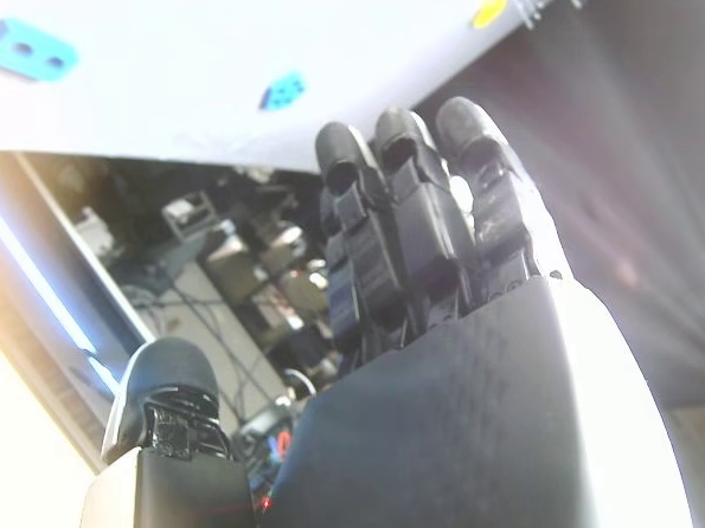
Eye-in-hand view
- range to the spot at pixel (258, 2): 0.314 m.
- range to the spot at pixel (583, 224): 0.854 m.
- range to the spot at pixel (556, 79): 0.783 m.
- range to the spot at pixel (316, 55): 0.428 m.
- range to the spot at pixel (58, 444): 0.388 m.
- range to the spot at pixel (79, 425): 0.411 m.
